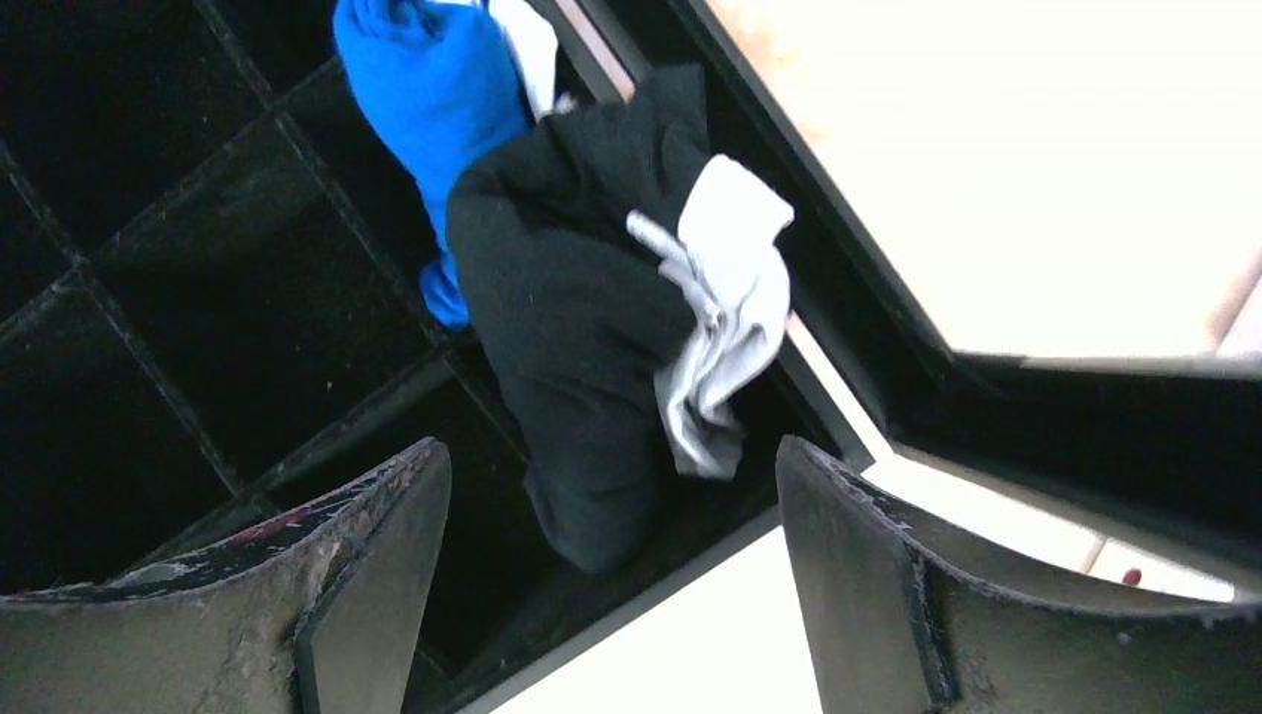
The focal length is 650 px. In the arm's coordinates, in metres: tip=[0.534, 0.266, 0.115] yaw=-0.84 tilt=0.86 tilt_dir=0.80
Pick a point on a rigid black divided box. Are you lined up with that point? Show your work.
Rigid black divided box: pixel (234, 363)
Going straight down, the gripper lands at: (617, 445)
Gap right in the picture ~ -0.135 m
Gap up in the picture ~ 0.017 m
Picture right, in the arm's axes = (cos(yaw), sin(yaw)) = (cos(-0.84), sin(-0.84)) = (0.667, -0.745)
Picture up, in the arm's axes = (-sin(yaw), cos(yaw)) = (0.745, 0.667)
Move = gap right * picture right + gap up * picture up = -0.135 * (0.667, -0.745) + 0.017 * (0.745, 0.667) = (-0.077, 0.112) m
Target = tip + move = (0.534, 0.266) + (-0.077, 0.112) = (0.457, 0.378) m
Distance to move = sqrt((-0.077)**2 + 0.112**2) = 0.136 m
Lined up (within 0.02 m)? 0.136 >= 0.02, so no
